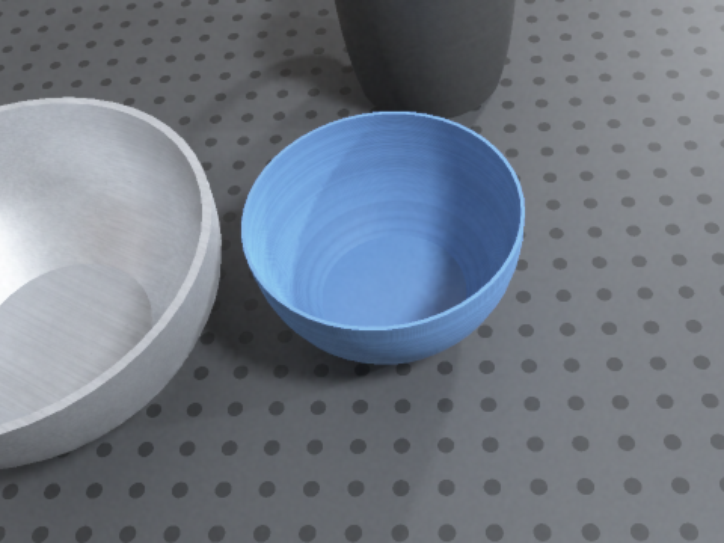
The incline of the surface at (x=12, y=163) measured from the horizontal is 71°.
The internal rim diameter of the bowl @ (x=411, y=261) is 99mm.
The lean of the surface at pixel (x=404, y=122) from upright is 2°.
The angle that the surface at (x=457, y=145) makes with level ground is 85°.
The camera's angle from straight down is 37°.
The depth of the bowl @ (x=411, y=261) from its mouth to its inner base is 52mm.
